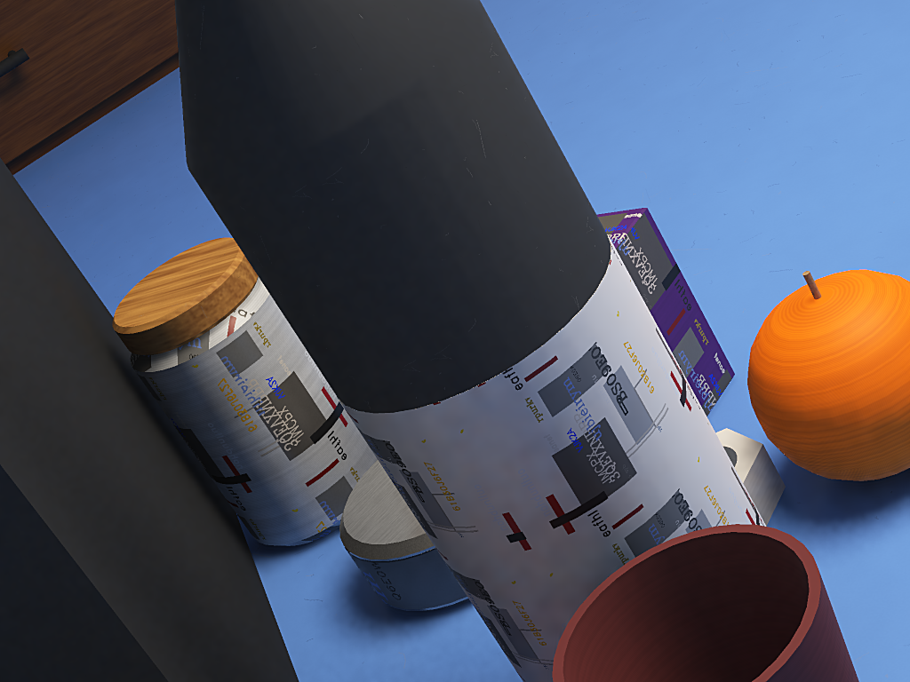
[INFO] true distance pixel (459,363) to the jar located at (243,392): 285 millimeters.
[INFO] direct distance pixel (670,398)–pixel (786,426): 106 millimeters.
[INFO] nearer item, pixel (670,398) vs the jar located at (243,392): Pixel (670,398).
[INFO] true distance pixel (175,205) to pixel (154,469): 626 millimeters.
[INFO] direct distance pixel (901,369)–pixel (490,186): 187 millimeters.
